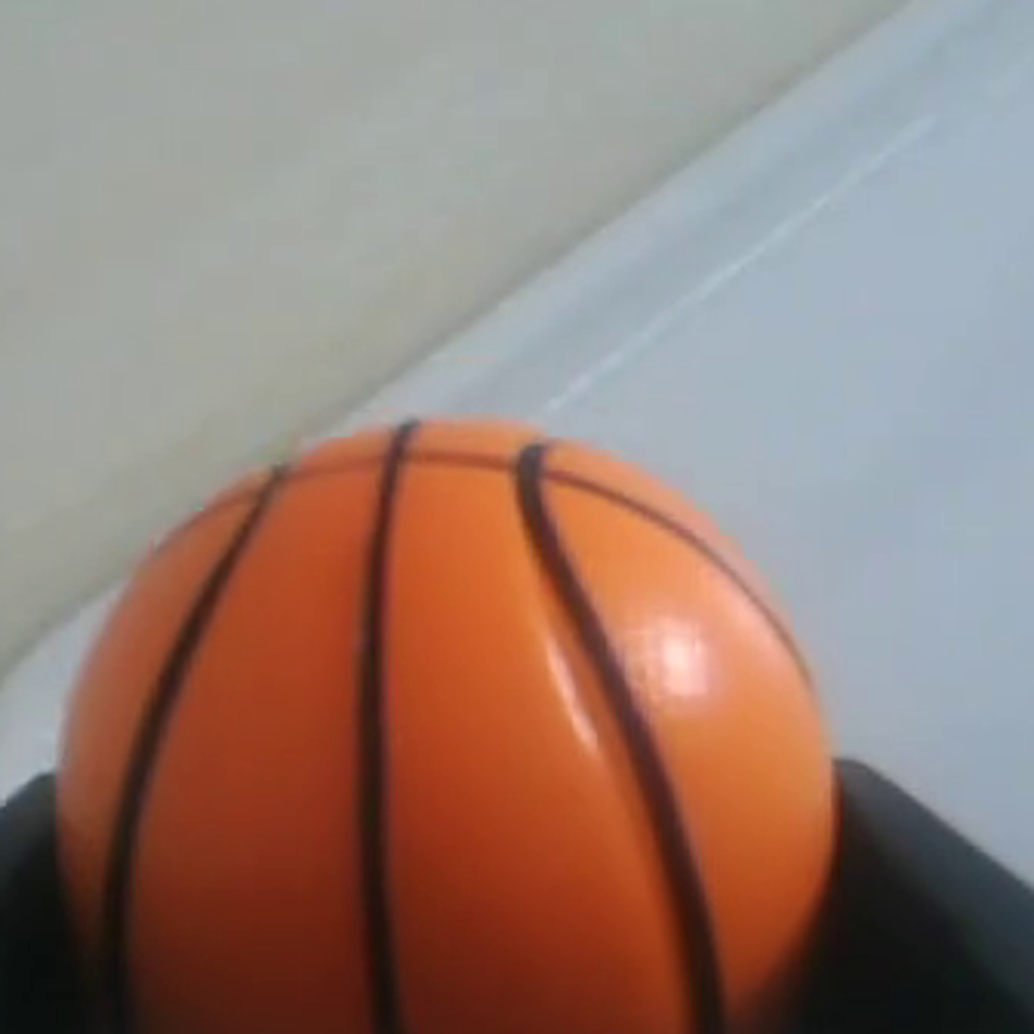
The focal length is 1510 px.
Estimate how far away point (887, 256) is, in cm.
24.5
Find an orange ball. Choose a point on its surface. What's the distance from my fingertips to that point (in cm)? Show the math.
Where the fingertips would meet: at (464, 944), depth ≈ 12.0 cm
Orange ball: at (444, 770), depth ≈ 9.4 cm
Ahead = object depth − fingertip depth = 9.4 − 12.0 = -2.6 cm
Right of the fingertips ≈ -0.2 cm
Down from the fingertips ≈ -1.8 cm
Distance = √(ahead² + right² + down²) = √((-2.6)² + (-0.2)² + (-1.8)²) = 3.2 cm
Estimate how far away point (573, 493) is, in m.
0.106
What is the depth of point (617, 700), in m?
0.096
